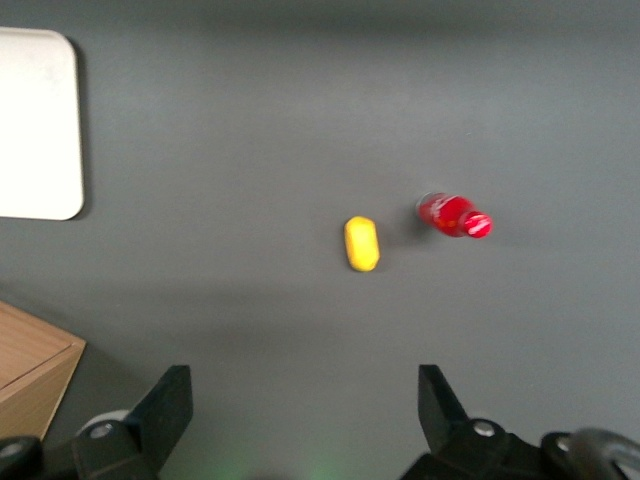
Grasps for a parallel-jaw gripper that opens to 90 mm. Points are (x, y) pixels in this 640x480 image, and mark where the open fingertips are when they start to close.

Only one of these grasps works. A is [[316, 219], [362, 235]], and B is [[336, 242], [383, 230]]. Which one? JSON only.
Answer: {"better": "B", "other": "finger_hits_object"}

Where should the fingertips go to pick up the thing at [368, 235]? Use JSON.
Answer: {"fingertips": [[339, 244], [382, 240]]}

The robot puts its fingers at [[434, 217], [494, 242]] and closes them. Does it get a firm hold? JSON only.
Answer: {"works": true}

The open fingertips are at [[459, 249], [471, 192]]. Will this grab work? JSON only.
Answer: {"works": true}

